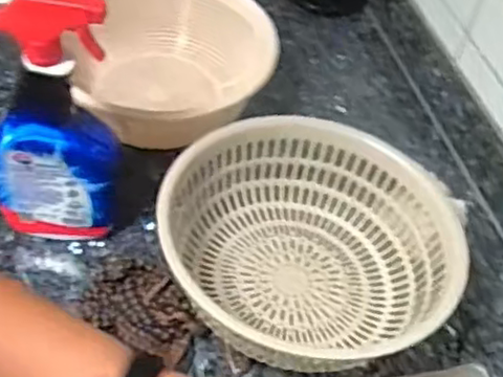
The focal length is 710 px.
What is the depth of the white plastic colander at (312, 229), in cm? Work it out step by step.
Edges: (159, 243), (469, 243)
True span ≈ 30.3 cm
Span in pixels = 469 − 159 = 310 px
Distance = focal length × true span ÷ span in pixels = 710 × 30.3 ÷ 310 = 69.4 cm
